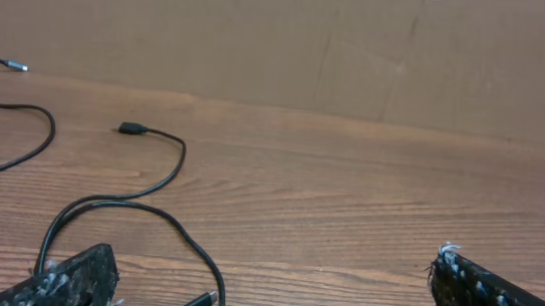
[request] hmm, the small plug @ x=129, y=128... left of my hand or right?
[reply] Left
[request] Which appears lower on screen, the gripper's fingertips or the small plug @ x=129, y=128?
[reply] The gripper's fingertips
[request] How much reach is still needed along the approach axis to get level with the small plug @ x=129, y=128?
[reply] 34.3 centimeters
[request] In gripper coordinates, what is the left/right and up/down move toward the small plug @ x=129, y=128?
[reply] Left: 20.6 centimeters, down: 10.0 centimeters
